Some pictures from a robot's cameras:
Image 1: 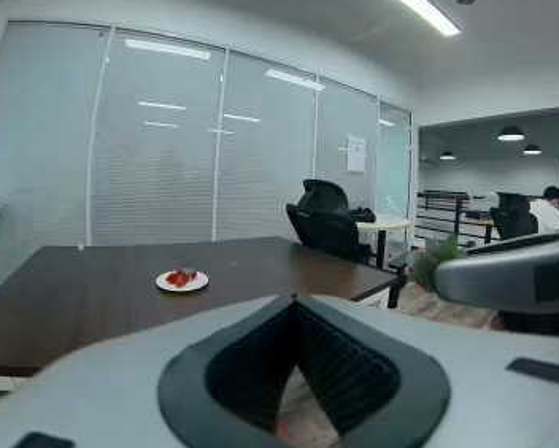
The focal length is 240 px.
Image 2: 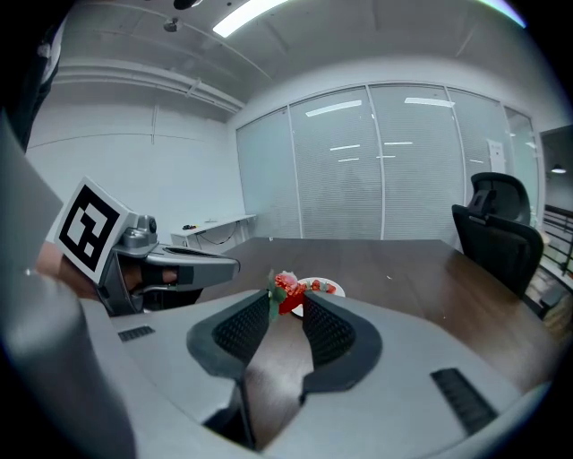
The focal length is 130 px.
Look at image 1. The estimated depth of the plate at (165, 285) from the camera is 0.68 m.
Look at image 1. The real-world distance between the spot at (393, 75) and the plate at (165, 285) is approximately 3.93 m.
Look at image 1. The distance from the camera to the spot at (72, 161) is 1.58 m.
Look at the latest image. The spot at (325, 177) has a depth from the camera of 1.63 m.
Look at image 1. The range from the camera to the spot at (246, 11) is 1.90 m.
